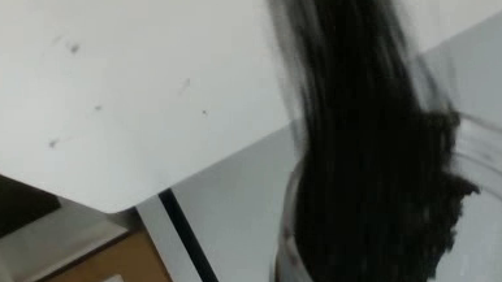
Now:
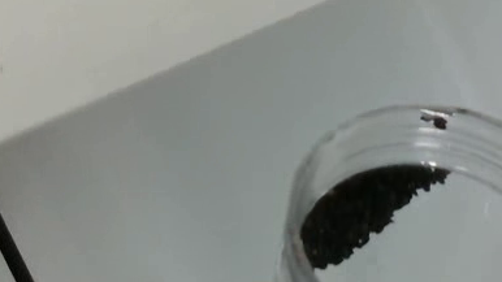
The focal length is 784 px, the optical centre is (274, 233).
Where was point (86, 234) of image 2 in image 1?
[267, 248]
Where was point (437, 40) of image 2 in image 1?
out of view
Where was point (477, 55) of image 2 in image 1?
out of view
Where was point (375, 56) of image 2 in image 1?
out of view
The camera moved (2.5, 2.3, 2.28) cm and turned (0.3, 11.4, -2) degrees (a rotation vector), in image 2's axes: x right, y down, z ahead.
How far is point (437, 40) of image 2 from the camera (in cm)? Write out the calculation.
Same point in image 1: out of view, so can't triangulate
Depth ≈ 111.6 cm
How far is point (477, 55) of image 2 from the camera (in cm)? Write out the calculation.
Same point in image 1: out of view, so can't triangulate
Depth ≈ 110.0 cm
